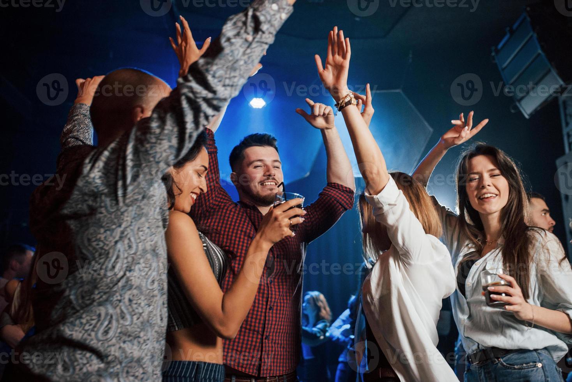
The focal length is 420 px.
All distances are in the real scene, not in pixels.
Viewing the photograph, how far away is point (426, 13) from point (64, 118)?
14.3ft

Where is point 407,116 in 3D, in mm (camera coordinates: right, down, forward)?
(1516, -927, 5277)

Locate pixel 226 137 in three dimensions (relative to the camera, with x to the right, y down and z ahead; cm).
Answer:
(-71, -63, 502)

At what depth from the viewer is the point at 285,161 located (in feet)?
17.9

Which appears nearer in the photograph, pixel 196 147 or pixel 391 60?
pixel 196 147

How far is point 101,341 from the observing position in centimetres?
84

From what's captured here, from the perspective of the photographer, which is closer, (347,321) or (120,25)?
(347,321)

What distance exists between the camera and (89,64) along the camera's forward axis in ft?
15.4

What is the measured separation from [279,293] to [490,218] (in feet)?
3.19

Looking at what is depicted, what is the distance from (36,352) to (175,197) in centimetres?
60

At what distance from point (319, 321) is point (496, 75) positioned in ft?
11.7

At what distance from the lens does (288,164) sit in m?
5.48

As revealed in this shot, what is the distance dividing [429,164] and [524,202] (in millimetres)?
474

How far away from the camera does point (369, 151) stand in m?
1.39

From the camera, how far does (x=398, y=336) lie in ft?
4.65

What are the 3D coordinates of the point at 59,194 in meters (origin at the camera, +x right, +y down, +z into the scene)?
(-0.50, 0.01, 0.94)

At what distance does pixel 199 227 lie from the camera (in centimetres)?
192

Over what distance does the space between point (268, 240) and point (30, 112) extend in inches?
188

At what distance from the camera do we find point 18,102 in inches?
185

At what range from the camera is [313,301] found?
170 inches

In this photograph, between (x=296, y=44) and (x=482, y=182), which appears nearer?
(x=482, y=182)

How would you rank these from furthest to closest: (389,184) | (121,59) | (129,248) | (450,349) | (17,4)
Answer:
(121,59)
(17,4)
(450,349)
(389,184)
(129,248)

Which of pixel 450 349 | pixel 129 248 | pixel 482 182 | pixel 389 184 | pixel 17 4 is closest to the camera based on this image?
pixel 129 248
